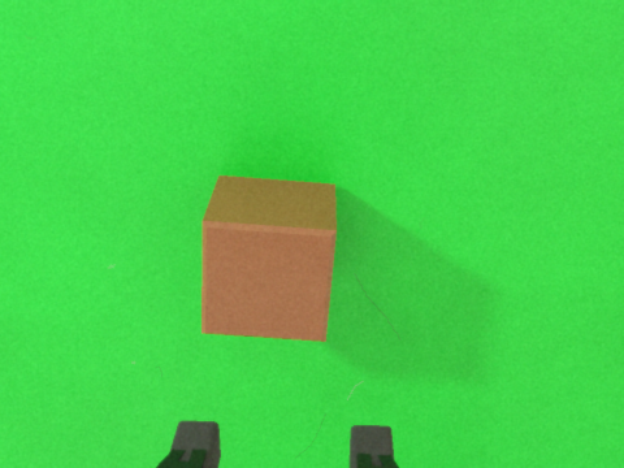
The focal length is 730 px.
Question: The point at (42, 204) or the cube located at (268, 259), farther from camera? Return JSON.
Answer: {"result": "point at (42, 204)"}

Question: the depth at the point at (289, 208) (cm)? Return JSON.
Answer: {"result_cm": 21.8}

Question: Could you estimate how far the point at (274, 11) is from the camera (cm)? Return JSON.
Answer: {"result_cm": 21.7}

